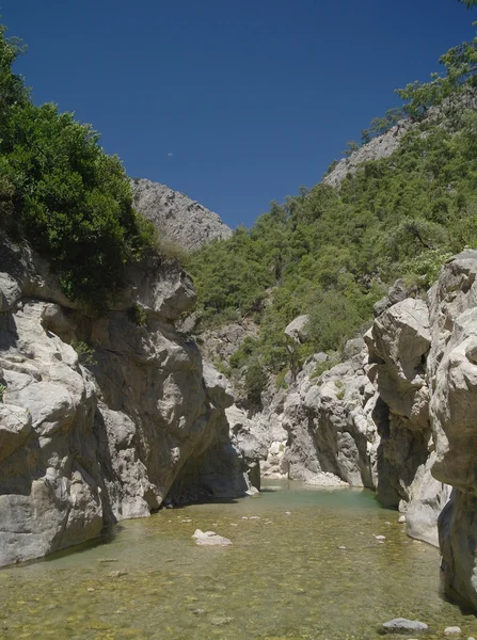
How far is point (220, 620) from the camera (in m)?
7.980
